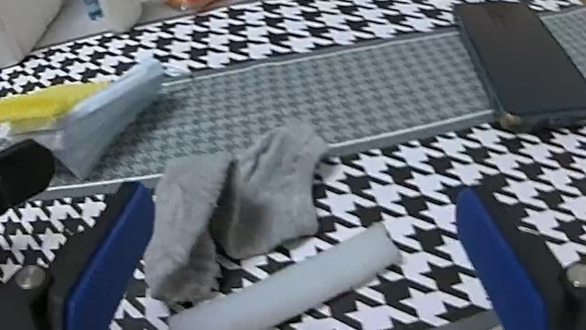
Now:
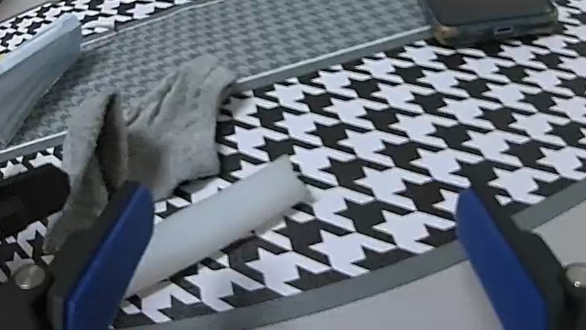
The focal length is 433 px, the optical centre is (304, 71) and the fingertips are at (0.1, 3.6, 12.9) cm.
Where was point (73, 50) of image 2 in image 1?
[152, 93]
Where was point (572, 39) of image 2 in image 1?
out of view
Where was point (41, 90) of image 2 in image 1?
[118, 129]
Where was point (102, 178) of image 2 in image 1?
[210, 233]
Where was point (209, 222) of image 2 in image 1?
[314, 278]
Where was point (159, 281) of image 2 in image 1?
[268, 327]
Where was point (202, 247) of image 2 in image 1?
[308, 299]
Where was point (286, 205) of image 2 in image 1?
[381, 265]
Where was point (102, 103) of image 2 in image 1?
[223, 167]
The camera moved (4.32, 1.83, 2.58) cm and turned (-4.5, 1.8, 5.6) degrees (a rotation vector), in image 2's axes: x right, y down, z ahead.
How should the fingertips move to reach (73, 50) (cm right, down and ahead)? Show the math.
Same point in image 1: (152, 93)
Lens distortion: too large to triangulate
Estimated depth ≈ 26.7 cm
Right of the camera ≈ -15.9 cm
Down from the camera ≈ -1.4 cm
Offset = (right, down, depth) - fingertips = (-15.9, -1.4, 26.7) - (0.1, 3.6, 12.9) = (-16.0, -5.0, 13.8) cm
Between the fingers? no
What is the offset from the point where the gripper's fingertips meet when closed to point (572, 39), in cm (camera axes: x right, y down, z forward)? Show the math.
Same point in image 1: out of view, so can't triangulate
Estimated depth ≈ 20.9 cm
Right of the camera ≈ 15.1 cm
Down from the camera ≈ -1.8 cm
Offset = (right, down, depth) - fingertips = (15.1, -1.8, 20.9) - (0.1, 3.6, 12.9) = (15.0, -5.4, 8.0) cm
Between the fingers? no
